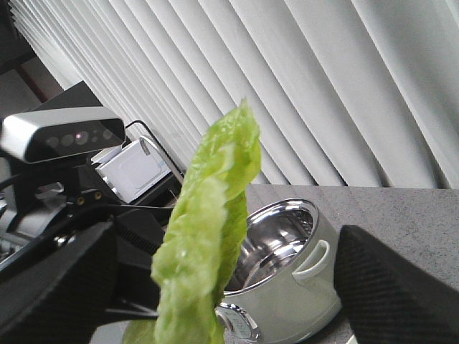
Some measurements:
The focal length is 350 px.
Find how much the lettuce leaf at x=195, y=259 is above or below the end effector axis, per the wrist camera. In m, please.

Down: 0.001 m.

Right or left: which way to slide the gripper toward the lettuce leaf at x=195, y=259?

Left.

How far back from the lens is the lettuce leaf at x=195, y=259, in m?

Around 0.117 m.

